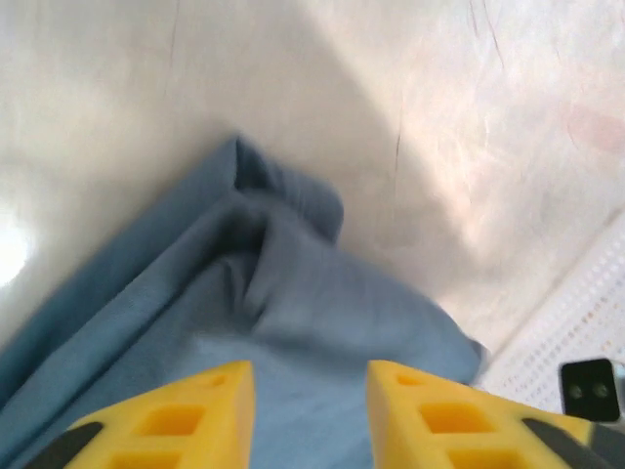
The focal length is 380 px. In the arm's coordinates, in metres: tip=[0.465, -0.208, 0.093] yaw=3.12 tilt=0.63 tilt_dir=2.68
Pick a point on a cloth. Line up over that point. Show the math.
Cloth: pixel (230, 271)
Going straight down, the gripper lands at: (212, 245)
Offset right in the image ~ 0.003 m
Offset up in the image ~ -0.010 m
Image right, in the arm's axes = (cos(yaw), sin(yaw)) = (cos(3.12), sin(3.12)) = (-1.000, 0.022)
Image up, in the arm's axes = (-sin(yaw), cos(yaw)) = (-0.022, -1.000)
Move = offset right * image right + offset up * image up = 0.003 * (-1.000, 0.022) + (-0.010) * (-0.022, -1.000) = (-0.003, 0.010) m
Goal = tip + move = (0.465, -0.208) + (-0.003, 0.010) = (0.462, -0.198) m
Length of the move = sqrt((-0.003)**2 + 0.010**2) = 0.010 m
Lined up before moving (within 0.02 m)? 0.010 < 0.02, so yes
